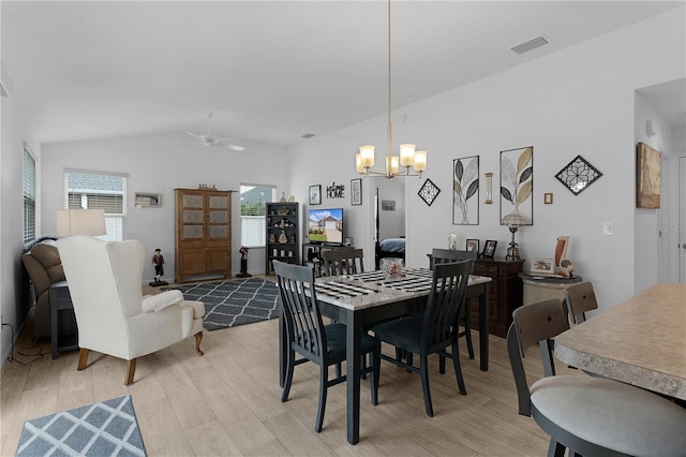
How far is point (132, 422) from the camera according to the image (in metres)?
2.25

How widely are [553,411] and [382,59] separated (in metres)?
3.71

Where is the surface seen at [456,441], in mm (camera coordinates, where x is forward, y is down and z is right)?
(2047, 1217, 647)

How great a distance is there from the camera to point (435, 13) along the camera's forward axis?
3.04 meters

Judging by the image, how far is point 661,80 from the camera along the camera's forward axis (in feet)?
10.4

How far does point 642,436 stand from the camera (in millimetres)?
974

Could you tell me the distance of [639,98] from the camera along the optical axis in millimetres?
3430

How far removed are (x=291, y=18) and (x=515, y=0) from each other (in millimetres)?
1831

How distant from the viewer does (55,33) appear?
8.75 feet

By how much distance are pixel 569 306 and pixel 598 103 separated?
2933 millimetres

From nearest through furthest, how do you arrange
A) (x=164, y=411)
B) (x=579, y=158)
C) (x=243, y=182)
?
(x=164, y=411) → (x=579, y=158) → (x=243, y=182)

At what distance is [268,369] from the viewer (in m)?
3.04

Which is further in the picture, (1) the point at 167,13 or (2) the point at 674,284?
(1) the point at 167,13

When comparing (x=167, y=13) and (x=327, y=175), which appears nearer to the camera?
(x=167, y=13)

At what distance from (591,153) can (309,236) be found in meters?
5.18

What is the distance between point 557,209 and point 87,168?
7.22m

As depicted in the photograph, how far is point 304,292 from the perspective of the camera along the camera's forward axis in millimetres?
2258

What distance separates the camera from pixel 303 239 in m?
8.10

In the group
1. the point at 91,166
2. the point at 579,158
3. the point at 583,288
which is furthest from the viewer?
the point at 91,166

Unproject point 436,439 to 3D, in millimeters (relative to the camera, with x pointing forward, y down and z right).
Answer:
(2070, 1218, 543)

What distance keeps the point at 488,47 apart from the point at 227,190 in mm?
5693

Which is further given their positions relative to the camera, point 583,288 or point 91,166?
point 91,166

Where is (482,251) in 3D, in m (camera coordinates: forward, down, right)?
(4.47, 0.29, 1.75)
